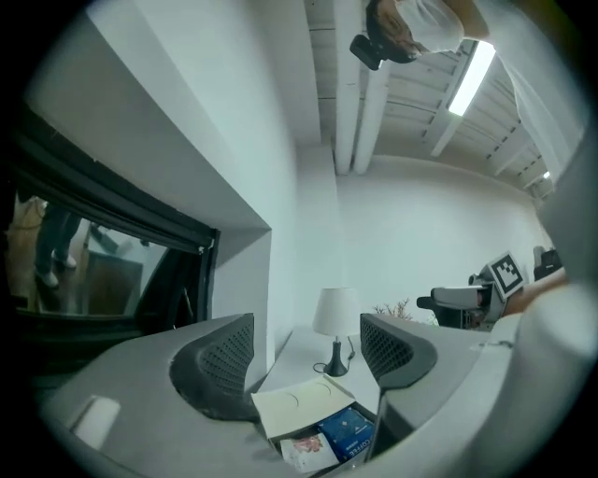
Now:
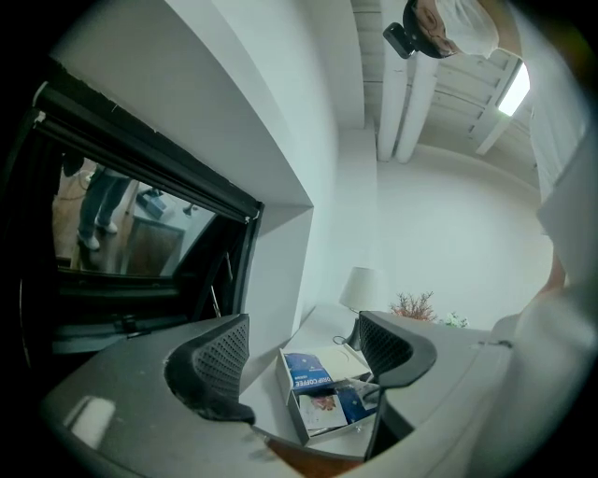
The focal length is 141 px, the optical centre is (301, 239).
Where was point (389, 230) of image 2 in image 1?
[355, 241]
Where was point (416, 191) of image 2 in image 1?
[376, 201]
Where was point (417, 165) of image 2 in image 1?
[375, 175]
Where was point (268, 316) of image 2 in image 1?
hidden
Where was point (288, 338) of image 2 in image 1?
[263, 375]
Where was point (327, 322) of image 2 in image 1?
[306, 348]
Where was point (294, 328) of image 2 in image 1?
[269, 362]
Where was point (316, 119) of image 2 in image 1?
[268, 139]
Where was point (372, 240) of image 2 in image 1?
[340, 254]
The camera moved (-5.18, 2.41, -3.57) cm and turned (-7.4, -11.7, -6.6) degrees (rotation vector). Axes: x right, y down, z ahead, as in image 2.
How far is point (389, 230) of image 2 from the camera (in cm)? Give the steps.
Same point in image 1: (355, 241)
Lens distortion: too large to triangulate
Estimated depth ≈ 121.3 cm
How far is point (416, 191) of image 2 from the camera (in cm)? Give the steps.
Same point in image 1: (376, 201)
Lens distortion: too large to triangulate
Estimated depth ≈ 117.7 cm
